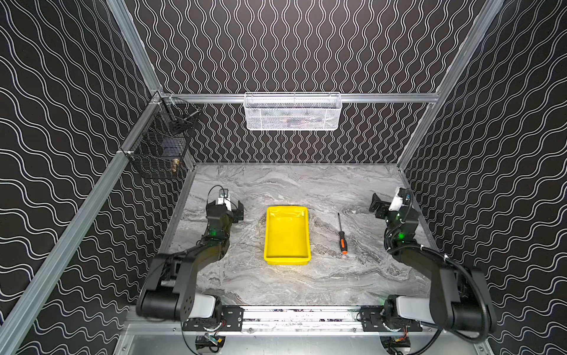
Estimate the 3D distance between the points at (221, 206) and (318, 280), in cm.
46.3
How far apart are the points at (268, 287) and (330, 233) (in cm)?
34.2
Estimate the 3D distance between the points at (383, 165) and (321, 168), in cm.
34.6
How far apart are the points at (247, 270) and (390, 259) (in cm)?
58.1
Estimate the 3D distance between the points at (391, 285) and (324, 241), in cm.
29.7
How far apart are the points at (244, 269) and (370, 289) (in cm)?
48.7
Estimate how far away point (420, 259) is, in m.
0.570
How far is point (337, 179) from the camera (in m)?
1.165
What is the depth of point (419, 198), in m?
1.109
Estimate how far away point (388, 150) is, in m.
1.201
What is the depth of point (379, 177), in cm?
117.5
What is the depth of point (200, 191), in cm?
111.5
